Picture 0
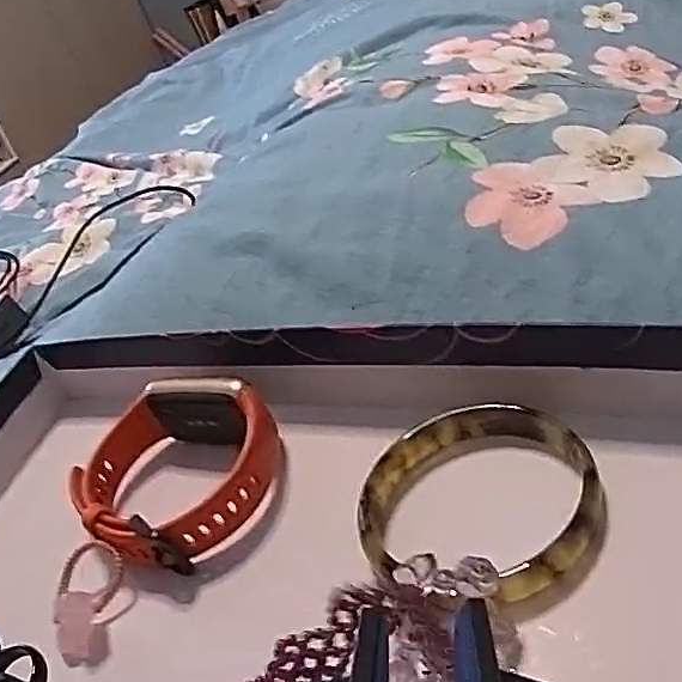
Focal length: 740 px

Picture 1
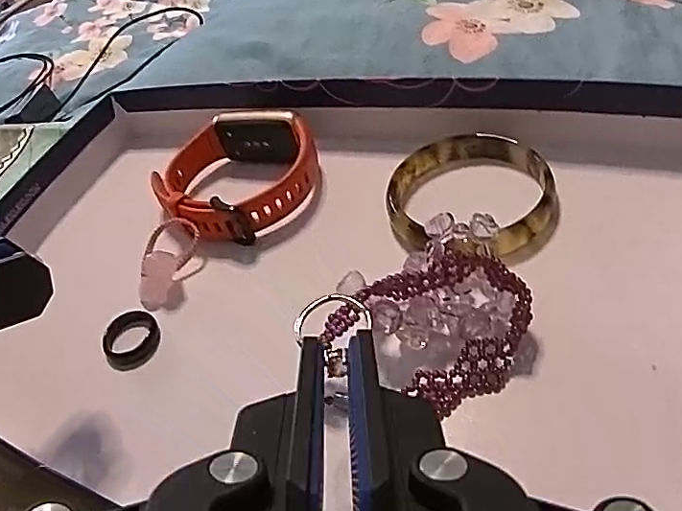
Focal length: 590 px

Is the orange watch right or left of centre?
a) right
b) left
b
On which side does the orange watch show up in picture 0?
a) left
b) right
a
